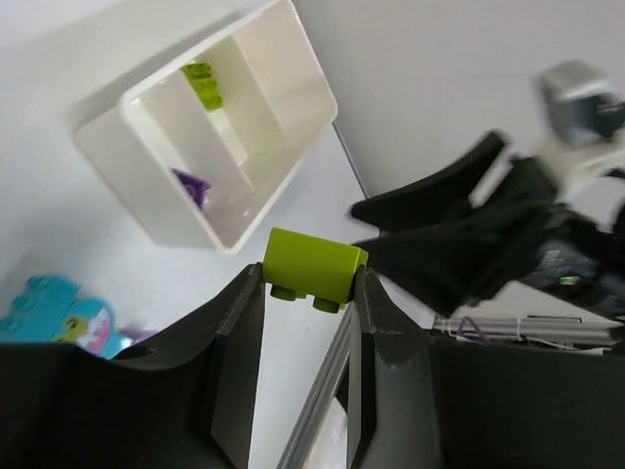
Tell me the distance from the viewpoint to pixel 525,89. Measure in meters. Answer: approximately 0.590 meters
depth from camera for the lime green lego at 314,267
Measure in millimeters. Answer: approximately 139 millimeters
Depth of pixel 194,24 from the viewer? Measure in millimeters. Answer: approximately 446 millimeters
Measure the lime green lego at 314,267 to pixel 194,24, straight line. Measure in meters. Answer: approximately 0.409 meters
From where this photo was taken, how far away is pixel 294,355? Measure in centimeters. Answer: approximately 7.3 centimeters
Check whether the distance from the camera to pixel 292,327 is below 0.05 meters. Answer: no
